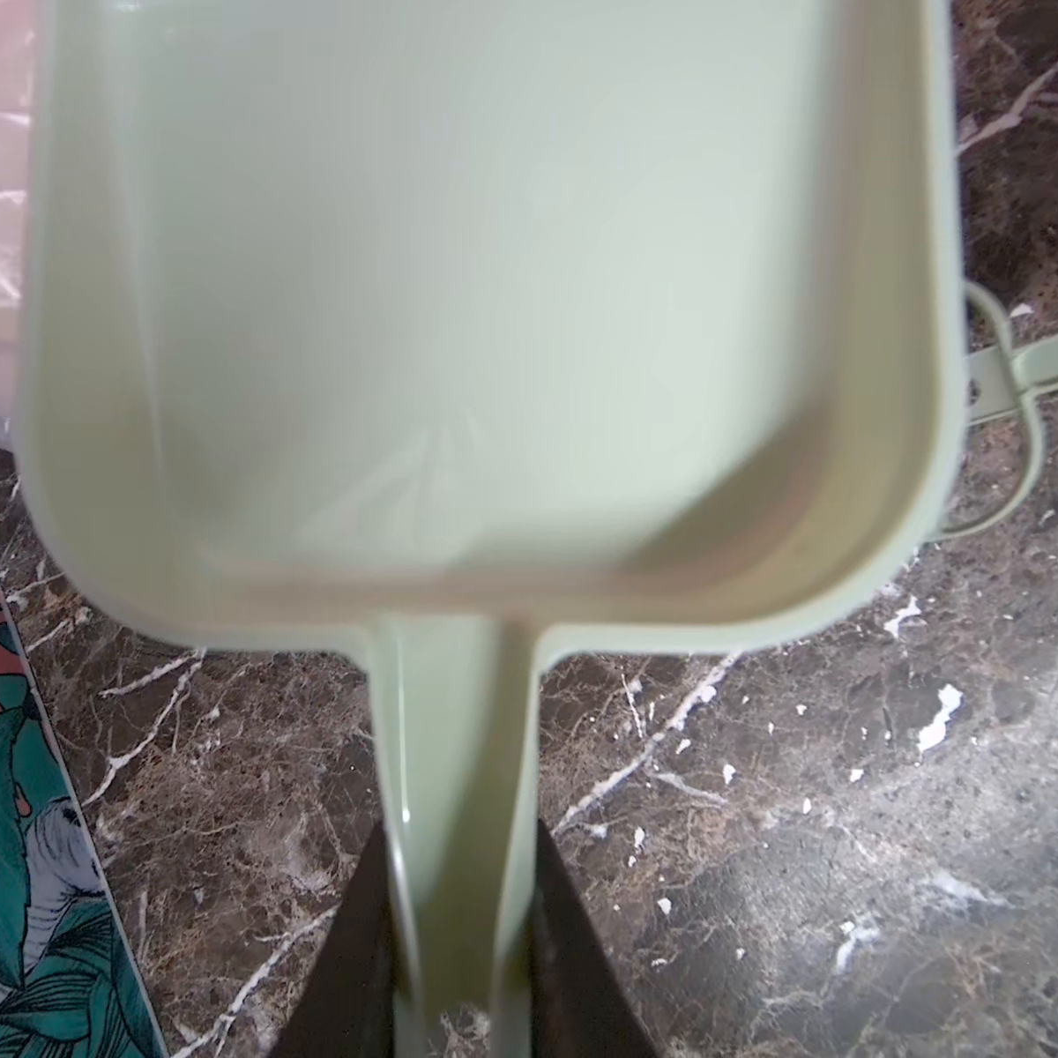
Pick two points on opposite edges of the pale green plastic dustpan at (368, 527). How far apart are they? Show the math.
Physical size ≈ 10.8 cm
Endpoints: (38, 527), (935, 527)
Size in pixels = 935 − 38 = 897 px
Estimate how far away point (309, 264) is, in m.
0.095
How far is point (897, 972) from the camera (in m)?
0.265
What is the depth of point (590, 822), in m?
0.314
